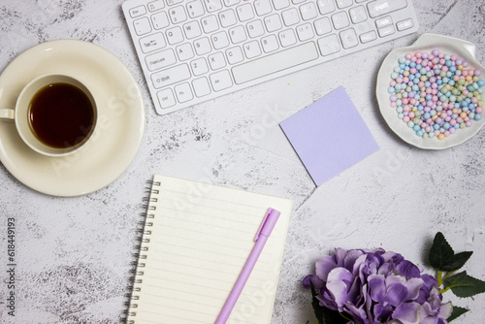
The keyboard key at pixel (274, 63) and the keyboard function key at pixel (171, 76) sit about 0.105 metres from each other.
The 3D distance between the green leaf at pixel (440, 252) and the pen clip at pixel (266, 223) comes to 0.182 metres.
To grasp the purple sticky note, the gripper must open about 0.076 metres.
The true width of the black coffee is 0.064 metres.
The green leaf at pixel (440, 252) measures 0.025 metres across.
